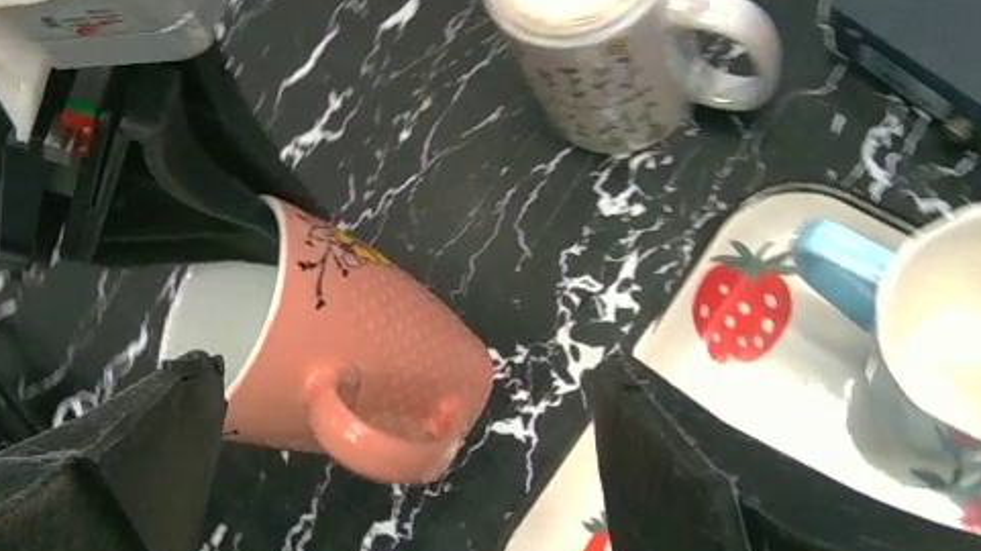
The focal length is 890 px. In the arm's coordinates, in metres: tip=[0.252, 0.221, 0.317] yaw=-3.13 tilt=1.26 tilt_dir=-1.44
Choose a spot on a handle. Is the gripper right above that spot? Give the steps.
Handle: at (841, 260)
Going straight down, the gripper lands at: (657, 514)
Gap right in the image ≈ 0.089 m
Gap up in the image ≈ 0.077 m
Image right, in the arm's axes = (cos(yaw), sin(yaw)) = (cos(-3.13), sin(-3.13)) = (-1.000, -0.012)
Image up, in the arm's axes = (-sin(yaw), cos(yaw)) = (0.012, -1.000)
Move = gap right · image right + gap up · image up = 0.089 · (-1.000, -0.012) + 0.077 · (0.012, -1.000) = (-0.088, -0.078) m
Target = tip + move = (0.252, 0.221) + (-0.088, -0.078) = (0.164, 0.143) m
Length of the move = √((-0.088)² + (-0.078)²) = 0.118 m
Lined up (within 0.02 m)? 0.118 ≥ 0.02, so no
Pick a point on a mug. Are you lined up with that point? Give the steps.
Mug: at (596, 11)
Going straight down, the gripper lands at: (657, 514)
Gap right in the image ≈ 0.010 m (as if seen from straight overhead; perspective puts the point's pixel left of the landing spot)
Gap up in the image ≈ 0.194 m
Image right, in the arm's axes = (cos(yaw), sin(yaw)) = (cos(-3.13), sin(-3.13)) = (-1.000, -0.012)
Image up, in the arm's axes = (-sin(yaw), cos(yaw)) = (0.012, -1.000)
Move = gap right · image right + gap up · image up = 0.010 · (-1.000, -0.012) + 0.194 · (0.012, -1.000) = (-0.008, -0.194) m
Target = tip + move = (0.252, 0.221) + (-0.008, -0.194) = (0.244, 0.027) m
Length of the move = √((-0.008)² + (-0.194)²) = 0.194 m
Lined up (within 0.02 m)? 0.194 ≥ 0.02, so no
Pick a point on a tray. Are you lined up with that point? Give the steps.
Tray: at (776, 386)
Going straight down, the gripper lands at: (657, 514)
Gap right in the image ≈ 0.061 m
Gap up in the image ≈ 0.054 m
Image right, in the arm's axes = (cos(yaw), sin(yaw)) = (cos(-3.13), sin(-3.13)) = (-1.000, -0.012)
Image up, in the arm's axes = (-sin(yaw), cos(yaw)) = (0.012, -1.000)
Move = gap right · image right + gap up · image up = 0.061 · (-1.000, -0.012) + 0.054 · (0.012, -1.000) = (-0.060, -0.055) m
Target = tip + move = (0.252, 0.221) + (-0.060, -0.055) = (0.192, 0.166) m
Length of the move = √((-0.060)² + (-0.055)²) = 0.081 m
Lined up (within 0.02 m)? 0.081 ≥ 0.02, so no
